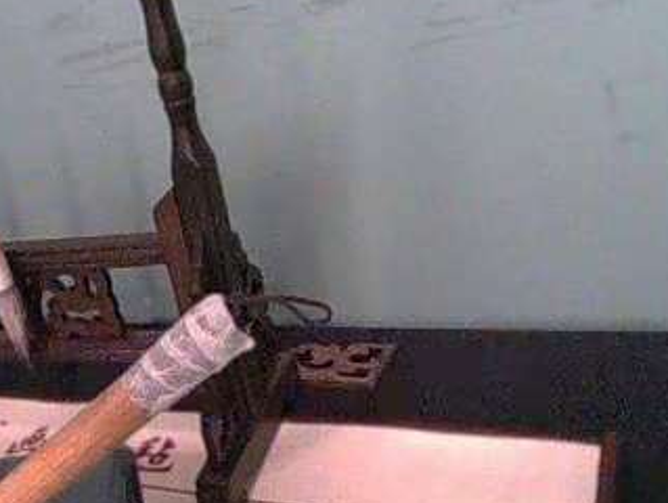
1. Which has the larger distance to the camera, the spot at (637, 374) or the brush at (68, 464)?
The spot at (637, 374)
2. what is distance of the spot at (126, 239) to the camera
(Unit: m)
0.328 meters
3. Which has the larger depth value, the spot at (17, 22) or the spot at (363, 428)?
The spot at (17, 22)
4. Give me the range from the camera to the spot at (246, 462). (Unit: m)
0.331 meters
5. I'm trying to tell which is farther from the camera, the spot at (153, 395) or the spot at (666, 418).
The spot at (666, 418)
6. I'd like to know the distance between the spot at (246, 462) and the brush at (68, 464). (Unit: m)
0.138 meters
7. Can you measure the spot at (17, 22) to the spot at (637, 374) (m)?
0.350 meters
